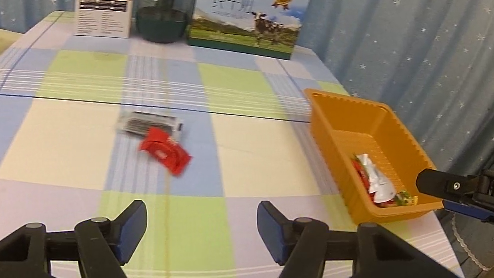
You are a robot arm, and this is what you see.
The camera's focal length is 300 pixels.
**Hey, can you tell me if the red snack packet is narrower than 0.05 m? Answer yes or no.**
yes

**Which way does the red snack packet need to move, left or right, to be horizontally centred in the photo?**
right

